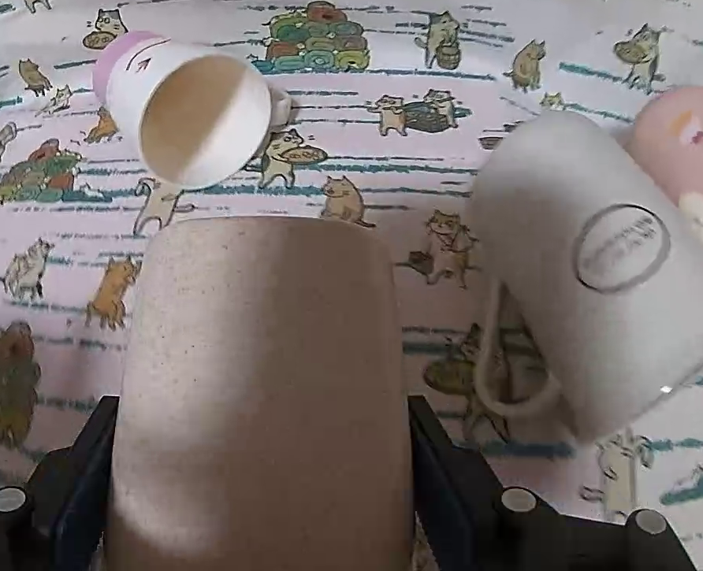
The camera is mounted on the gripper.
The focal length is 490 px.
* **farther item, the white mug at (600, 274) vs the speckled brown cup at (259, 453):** The white mug.
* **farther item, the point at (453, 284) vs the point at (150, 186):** The point at (150, 186).
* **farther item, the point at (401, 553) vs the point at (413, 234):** The point at (413, 234).
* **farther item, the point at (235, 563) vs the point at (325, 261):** The point at (325, 261).
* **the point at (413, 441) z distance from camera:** 0.10 m.
